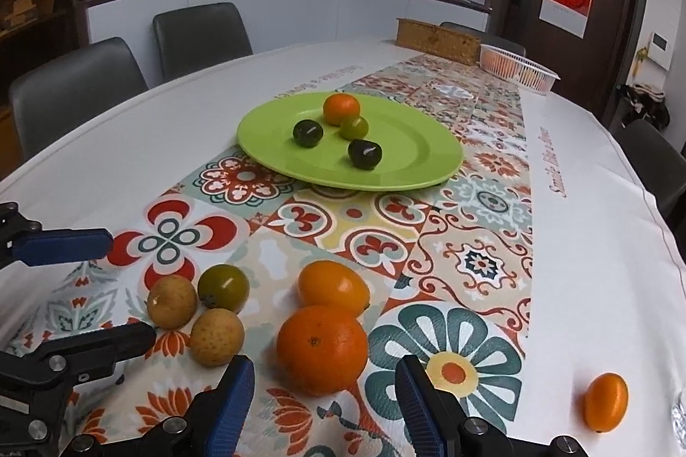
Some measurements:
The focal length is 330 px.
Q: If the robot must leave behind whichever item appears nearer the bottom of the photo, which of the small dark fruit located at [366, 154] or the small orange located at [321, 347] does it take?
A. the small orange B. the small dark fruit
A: B. the small dark fruit
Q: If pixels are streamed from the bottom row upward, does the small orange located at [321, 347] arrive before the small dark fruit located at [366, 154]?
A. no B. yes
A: B. yes
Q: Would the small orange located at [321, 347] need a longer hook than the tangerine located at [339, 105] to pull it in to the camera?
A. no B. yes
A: A. no
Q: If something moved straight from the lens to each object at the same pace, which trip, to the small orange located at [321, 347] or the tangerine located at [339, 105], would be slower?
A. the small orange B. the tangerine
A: B. the tangerine
